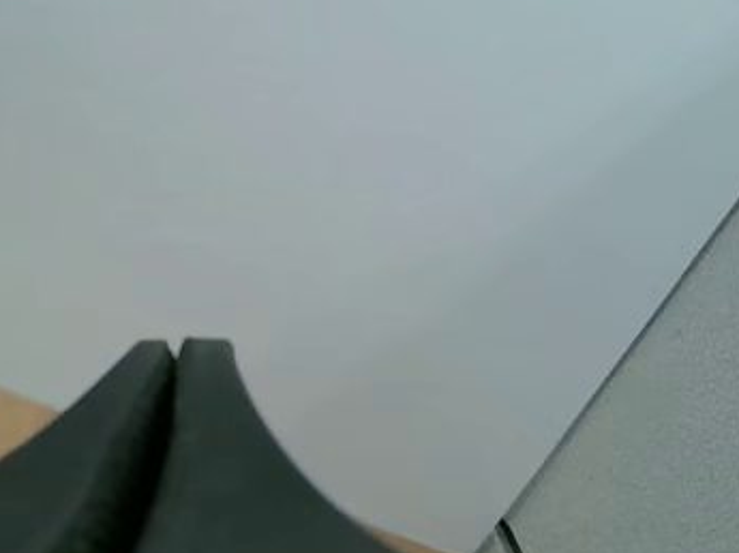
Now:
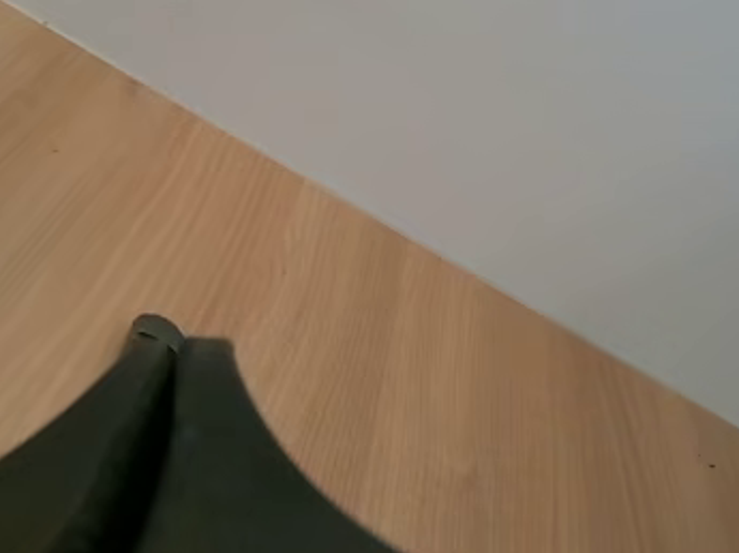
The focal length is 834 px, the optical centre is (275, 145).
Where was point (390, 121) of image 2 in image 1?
[52, 308]
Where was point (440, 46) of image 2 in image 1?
[89, 230]
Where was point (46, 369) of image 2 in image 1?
out of view
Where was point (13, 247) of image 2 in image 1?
out of view
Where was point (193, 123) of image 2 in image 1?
out of view
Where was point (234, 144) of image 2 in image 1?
out of view
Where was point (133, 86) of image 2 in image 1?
out of view
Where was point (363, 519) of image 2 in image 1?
out of view
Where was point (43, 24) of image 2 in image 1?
out of view
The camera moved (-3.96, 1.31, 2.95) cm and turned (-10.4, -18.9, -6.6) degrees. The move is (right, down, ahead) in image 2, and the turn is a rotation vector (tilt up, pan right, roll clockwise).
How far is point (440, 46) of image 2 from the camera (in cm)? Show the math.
Same point in image 1: (89, 230)
Lens distortion: small
With the camera's turn undone = (89, 230) rotated by (10.4, 18.9, 6.6) degrees = (368, 71)
Disparity in x = 368 − 440 = -72 px
Pixels from centre = 368 − 275 = 93 px
Depth = (focal length × move right − pixels from centre × move ahead) / disparity = (834 × (-3.96) − 93 × 2.95) / (-72) = (-3302.64 − 274.35) / (-72) = -3576.99 / (-72) = 49.7 cm
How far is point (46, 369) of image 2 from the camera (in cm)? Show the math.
Same point in image 1: out of view, so can't triangulate
Estimated depth ≈ 36.5 cm
